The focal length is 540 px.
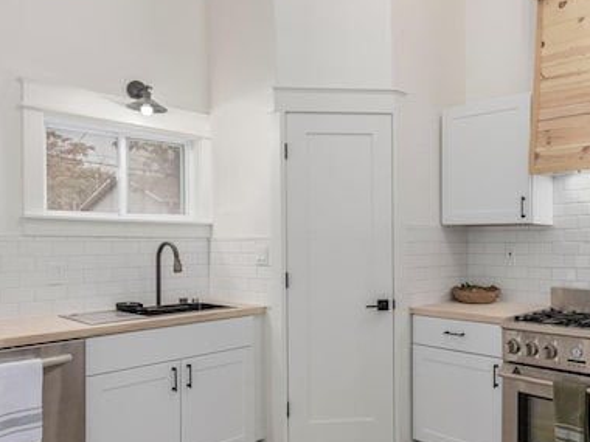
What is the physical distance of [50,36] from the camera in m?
3.38

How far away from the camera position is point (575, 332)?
2.51 meters

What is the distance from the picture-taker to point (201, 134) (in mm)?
3962

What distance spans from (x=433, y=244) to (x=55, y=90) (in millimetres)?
2490

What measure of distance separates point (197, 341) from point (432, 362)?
55.3 inches

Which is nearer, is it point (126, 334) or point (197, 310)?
point (126, 334)

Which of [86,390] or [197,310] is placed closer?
[86,390]

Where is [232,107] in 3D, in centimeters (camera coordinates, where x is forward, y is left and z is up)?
(376, 41, 76)

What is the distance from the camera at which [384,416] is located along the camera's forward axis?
3279 mm

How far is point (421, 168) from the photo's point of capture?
3.47 metres

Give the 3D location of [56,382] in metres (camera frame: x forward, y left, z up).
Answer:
(2.62, 1.07, -0.74)

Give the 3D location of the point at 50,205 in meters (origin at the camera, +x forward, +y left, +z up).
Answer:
(3.44, 1.43, 0.09)

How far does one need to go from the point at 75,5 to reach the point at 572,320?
3420 millimetres

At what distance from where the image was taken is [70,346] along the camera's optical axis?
8.78 ft

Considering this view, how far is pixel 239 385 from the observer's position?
333cm

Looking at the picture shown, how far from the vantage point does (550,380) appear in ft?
8.41

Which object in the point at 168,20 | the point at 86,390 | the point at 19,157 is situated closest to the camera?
the point at 86,390

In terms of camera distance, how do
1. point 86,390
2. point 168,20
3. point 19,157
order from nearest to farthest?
1. point 86,390
2. point 19,157
3. point 168,20

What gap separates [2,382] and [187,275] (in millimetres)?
1519

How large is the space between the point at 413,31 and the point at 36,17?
88.1 inches

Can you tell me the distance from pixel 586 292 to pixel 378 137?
1.60m

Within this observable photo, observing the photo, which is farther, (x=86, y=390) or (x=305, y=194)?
(x=305, y=194)

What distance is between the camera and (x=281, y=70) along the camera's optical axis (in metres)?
3.33
